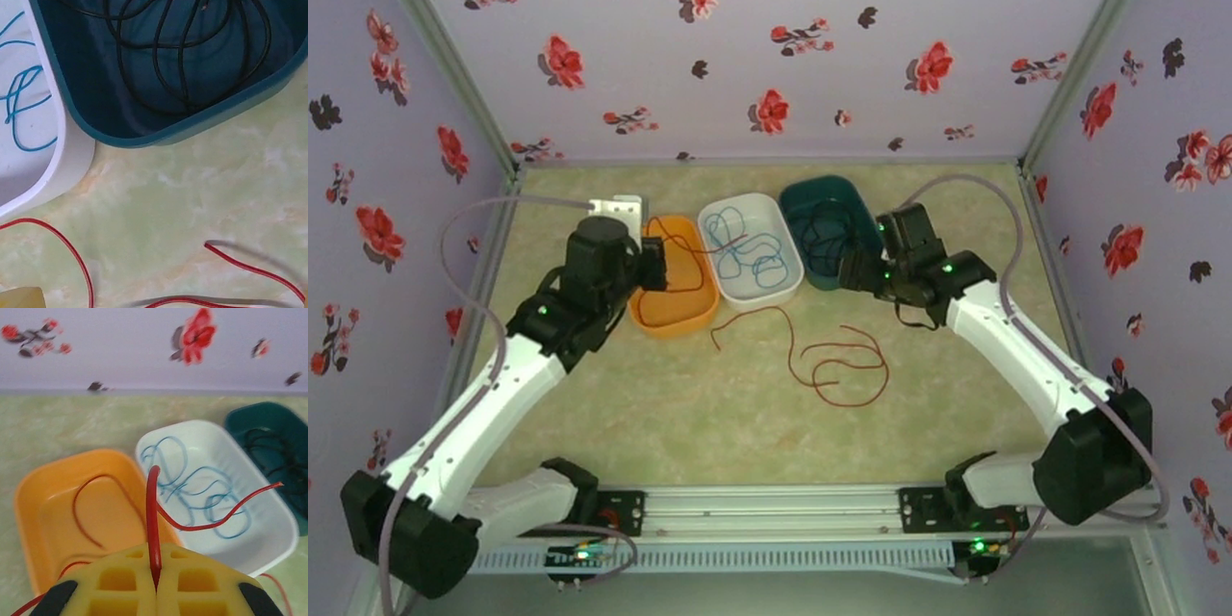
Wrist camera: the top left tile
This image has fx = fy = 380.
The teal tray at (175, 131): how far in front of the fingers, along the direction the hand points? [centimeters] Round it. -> 13 cm.
